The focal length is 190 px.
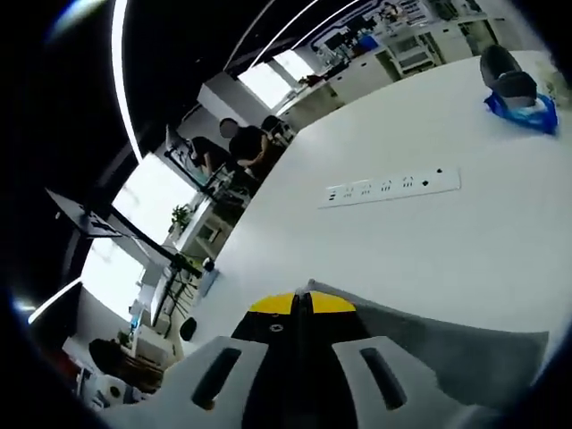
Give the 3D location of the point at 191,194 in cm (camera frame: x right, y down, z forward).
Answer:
(-253.3, -34.1, 406.3)

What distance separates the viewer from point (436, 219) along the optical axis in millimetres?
197

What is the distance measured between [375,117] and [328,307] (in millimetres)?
565

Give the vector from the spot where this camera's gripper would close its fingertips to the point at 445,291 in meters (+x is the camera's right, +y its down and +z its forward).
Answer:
(0.145, 0.032, 0.010)

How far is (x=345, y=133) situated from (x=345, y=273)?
462 mm

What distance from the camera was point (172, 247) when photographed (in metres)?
3.548

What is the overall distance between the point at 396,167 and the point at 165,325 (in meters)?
4.870

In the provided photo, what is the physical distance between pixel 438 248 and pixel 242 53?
548.0 centimetres

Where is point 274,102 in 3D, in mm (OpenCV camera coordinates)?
(-613, -2983, 4697)

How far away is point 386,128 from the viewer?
0.411 meters

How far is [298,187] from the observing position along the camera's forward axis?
0.554m

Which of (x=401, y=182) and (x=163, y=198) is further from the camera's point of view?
(x=163, y=198)

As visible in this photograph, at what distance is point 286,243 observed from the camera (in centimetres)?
41.4

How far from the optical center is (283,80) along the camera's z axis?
4.932 meters

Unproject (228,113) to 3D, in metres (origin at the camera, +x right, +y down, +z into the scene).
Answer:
(-1.563, -2.166, 3.745)

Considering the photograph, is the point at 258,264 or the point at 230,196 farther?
the point at 230,196

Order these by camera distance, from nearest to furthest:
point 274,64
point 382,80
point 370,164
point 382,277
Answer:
1. point 382,277
2. point 370,164
3. point 382,80
4. point 274,64

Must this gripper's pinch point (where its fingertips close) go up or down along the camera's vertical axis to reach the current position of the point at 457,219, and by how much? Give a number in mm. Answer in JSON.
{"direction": "up", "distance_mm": 42}

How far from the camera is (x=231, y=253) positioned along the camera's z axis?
60.6 cm

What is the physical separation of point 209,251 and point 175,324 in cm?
273.3

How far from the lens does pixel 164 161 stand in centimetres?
370.9

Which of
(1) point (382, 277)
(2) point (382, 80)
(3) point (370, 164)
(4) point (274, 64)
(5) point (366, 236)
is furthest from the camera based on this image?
(4) point (274, 64)

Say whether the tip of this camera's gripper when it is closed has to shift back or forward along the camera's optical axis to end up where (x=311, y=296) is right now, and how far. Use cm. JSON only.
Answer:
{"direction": "back", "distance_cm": 2.9}

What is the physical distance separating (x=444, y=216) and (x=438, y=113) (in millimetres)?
275

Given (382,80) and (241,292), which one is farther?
(382,80)

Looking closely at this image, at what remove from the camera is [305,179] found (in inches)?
21.94

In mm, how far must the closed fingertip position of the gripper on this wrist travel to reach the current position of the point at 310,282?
175
